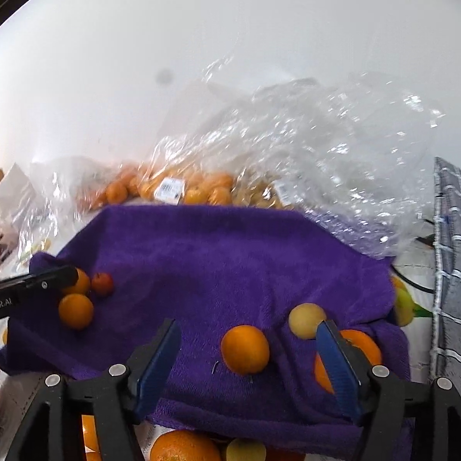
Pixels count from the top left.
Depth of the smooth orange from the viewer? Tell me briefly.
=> The scene depth at the smooth orange is 0.136 meters.
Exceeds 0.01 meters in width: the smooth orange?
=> Yes
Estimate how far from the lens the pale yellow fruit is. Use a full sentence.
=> Looking through the camera, the pale yellow fruit is about 0.154 meters away.
